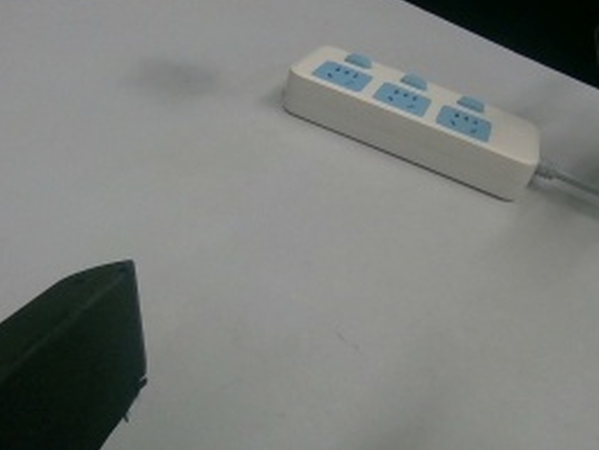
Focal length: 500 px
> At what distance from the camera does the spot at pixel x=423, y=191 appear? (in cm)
29.5
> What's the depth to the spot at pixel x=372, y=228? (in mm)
257
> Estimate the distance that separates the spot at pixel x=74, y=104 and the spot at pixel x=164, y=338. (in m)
0.175
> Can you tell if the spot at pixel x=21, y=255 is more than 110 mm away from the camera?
Yes
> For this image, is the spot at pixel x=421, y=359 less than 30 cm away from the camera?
Yes
